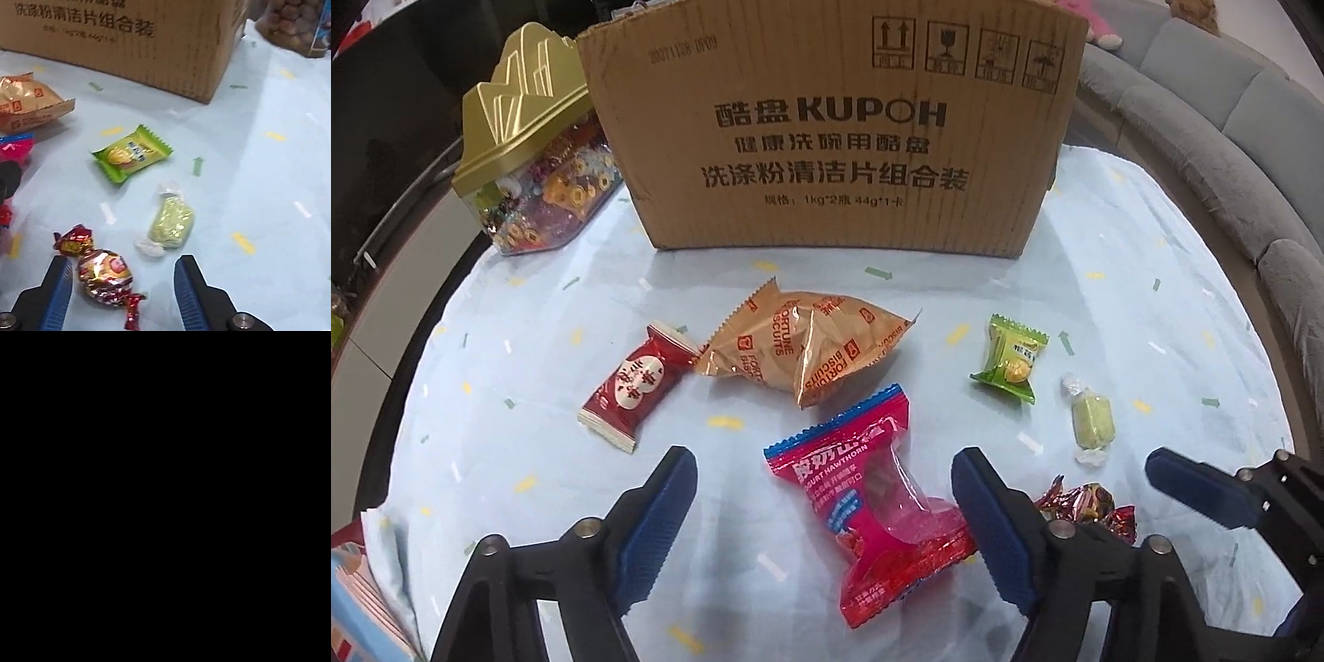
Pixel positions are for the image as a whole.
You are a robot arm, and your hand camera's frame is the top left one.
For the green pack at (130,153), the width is 22mm.
